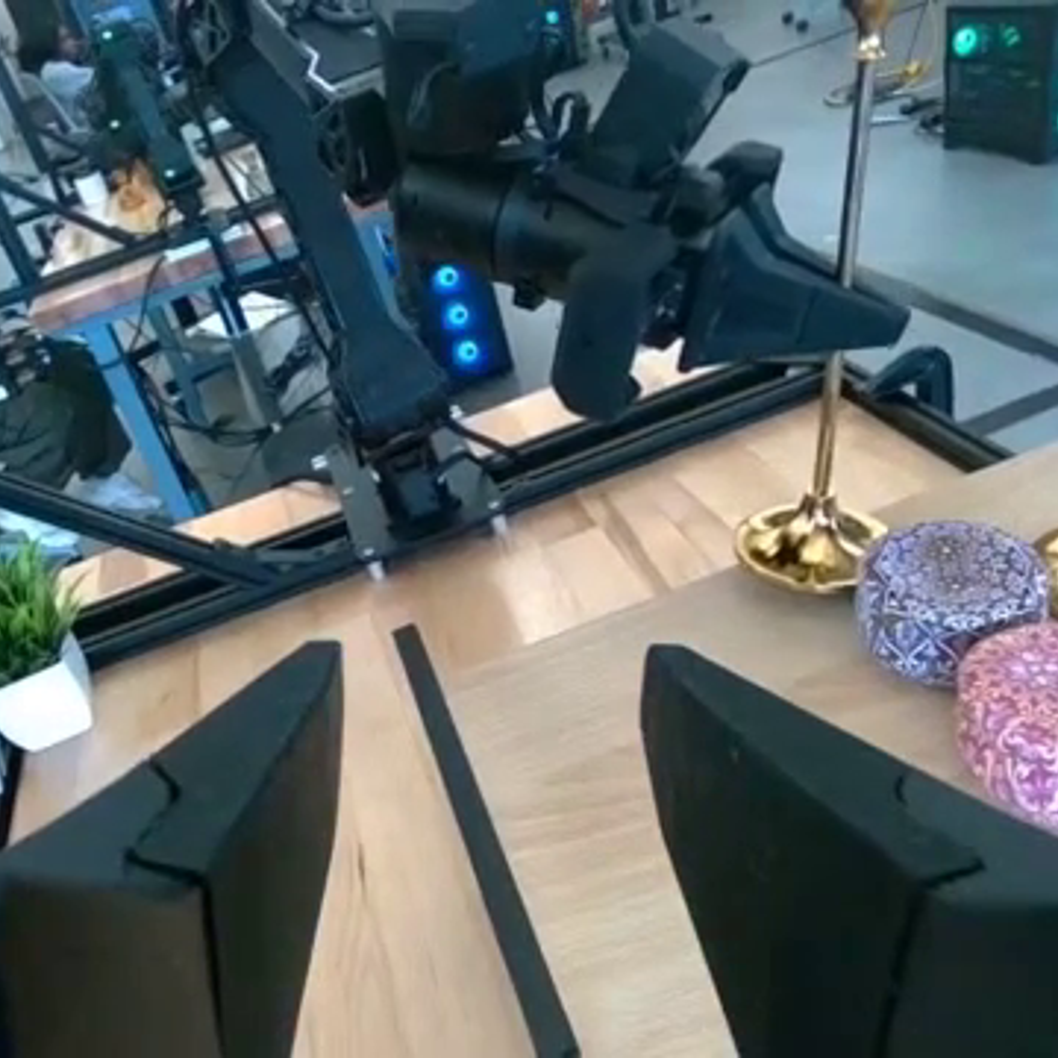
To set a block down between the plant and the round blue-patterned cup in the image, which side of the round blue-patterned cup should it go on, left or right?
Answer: left
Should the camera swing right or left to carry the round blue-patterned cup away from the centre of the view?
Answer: left
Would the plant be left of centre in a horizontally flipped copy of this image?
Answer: no
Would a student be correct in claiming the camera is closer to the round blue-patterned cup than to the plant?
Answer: yes
